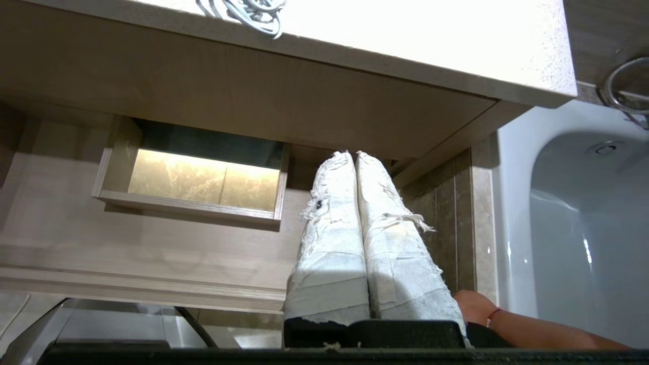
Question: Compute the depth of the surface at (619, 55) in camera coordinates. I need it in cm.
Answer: Roughly 77.2 cm from the viewpoint.

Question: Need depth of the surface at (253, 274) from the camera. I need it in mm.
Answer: 855 mm.

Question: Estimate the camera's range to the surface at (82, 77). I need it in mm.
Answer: About 522 mm from the camera.

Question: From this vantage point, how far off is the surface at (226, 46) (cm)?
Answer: It's about 42.7 cm away.

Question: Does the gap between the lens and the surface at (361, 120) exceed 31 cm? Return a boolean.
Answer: true

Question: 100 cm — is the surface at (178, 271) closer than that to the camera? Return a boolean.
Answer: true

